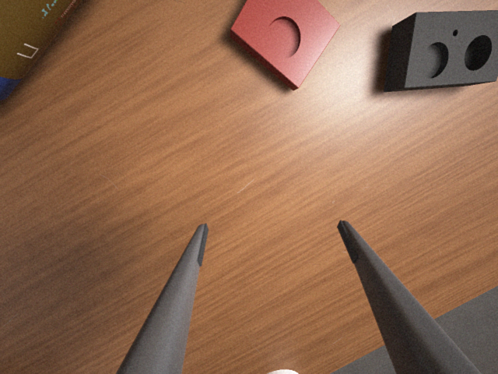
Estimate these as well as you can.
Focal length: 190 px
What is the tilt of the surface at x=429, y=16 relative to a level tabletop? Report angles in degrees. roughly 1 deg
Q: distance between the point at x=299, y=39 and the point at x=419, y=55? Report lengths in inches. roughly 4.2 in
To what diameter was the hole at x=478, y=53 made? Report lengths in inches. roughly 1.1 in
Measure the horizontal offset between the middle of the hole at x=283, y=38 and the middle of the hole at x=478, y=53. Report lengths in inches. roughly 7.1 in
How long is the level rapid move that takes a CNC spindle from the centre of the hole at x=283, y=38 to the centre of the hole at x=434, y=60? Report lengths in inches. roughly 5.4 in
